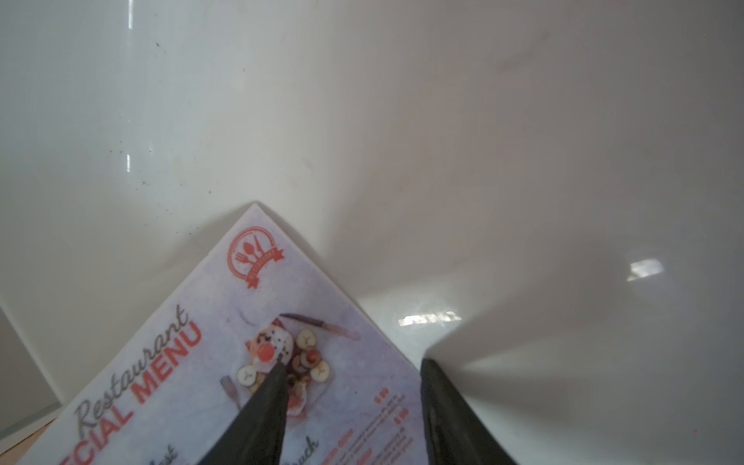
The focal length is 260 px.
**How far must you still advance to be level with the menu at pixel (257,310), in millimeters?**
16 millimeters

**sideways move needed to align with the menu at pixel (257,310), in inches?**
left: 1.6 inches

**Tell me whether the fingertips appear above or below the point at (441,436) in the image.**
above

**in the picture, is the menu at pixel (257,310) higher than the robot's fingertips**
yes

